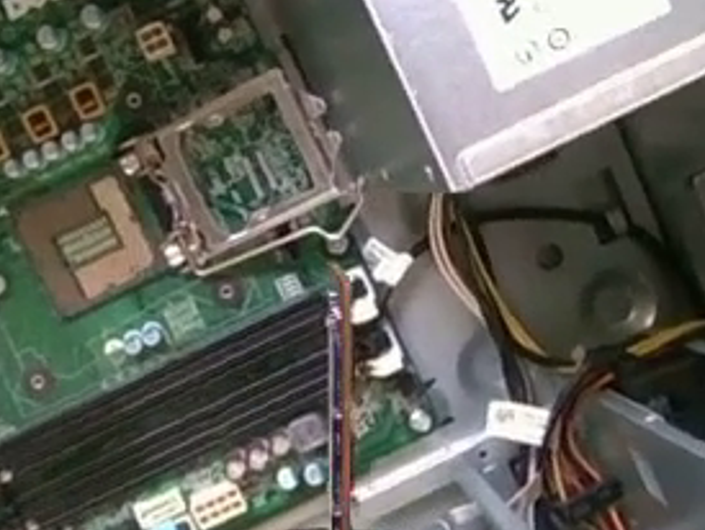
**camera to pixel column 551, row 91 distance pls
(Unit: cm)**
22.8

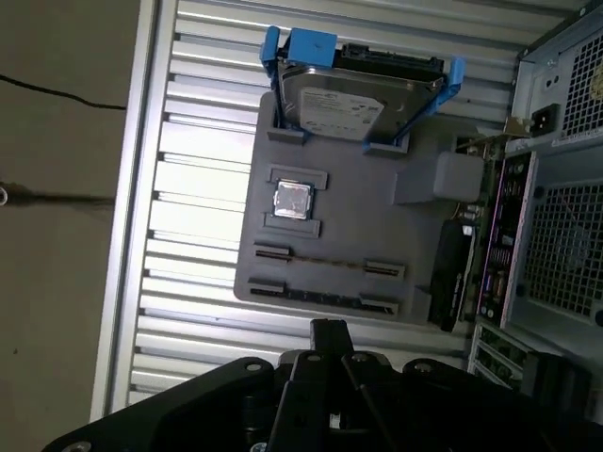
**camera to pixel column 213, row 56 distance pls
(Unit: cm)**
36.6

